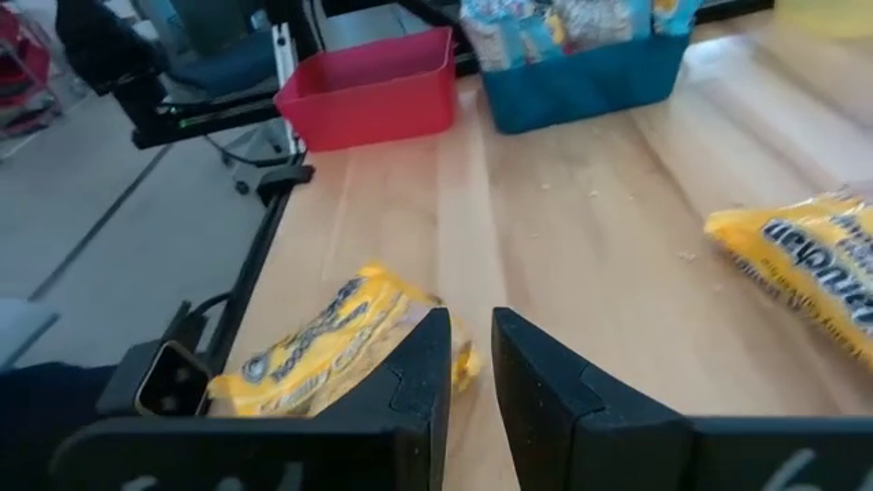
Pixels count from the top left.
Would the yellow packet @ (295, 377) appear on the left or right if this photo were shown mirrored?
Answer:
right
Hit the blue tray @ (617, 77) from its left side, as seen in the image: would it move toward the picture's middle?
Answer:
no
